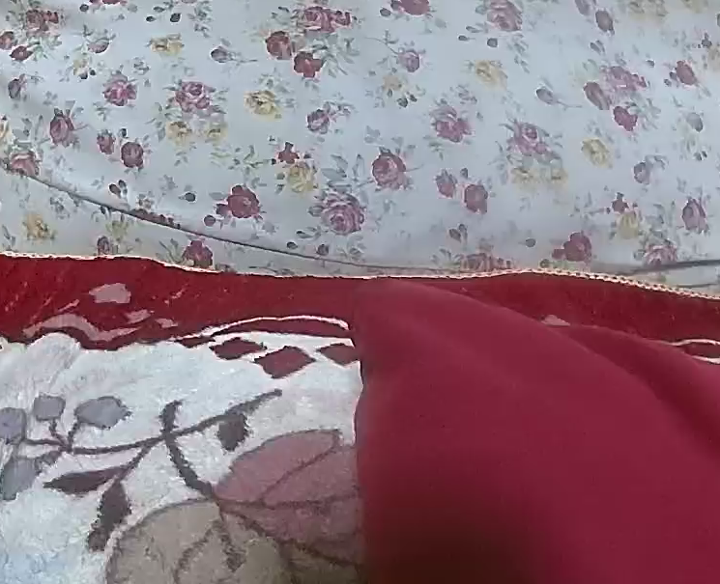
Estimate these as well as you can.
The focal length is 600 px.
> Of pixel (245, 515) and pixel (350, 117), which is a longer way from the camera?
Pixel (350, 117).
> What depth does the camera see pixel (532, 474) at (inches)? A rough figure will do.
6 inches.
> distance camera pixel (690, 37)
I need it in inches. A rough figure will do.
18 inches.
